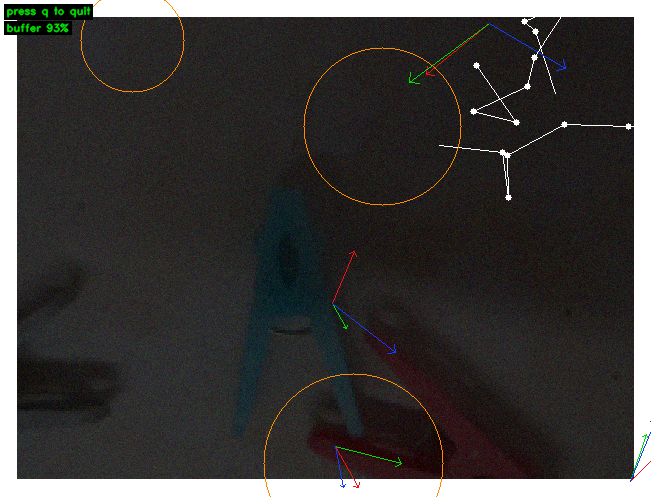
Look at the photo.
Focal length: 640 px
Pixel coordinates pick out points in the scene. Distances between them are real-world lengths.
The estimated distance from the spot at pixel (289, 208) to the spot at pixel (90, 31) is 6.6 centimeters.
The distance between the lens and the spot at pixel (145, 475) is 16.3 centimeters.
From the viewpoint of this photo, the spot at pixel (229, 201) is 15.6 centimeters away.
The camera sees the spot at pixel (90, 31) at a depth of 15.0 centimeters.
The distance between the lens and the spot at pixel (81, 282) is 15.6 centimeters.
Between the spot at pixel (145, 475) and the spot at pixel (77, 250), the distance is 5.8 centimeters.
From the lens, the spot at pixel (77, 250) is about 15.6 centimeters away.
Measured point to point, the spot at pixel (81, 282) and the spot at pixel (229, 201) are 4.3 centimeters apart.
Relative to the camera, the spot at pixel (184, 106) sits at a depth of 15.3 centimeters.
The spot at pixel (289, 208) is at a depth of 14.7 centimeters.
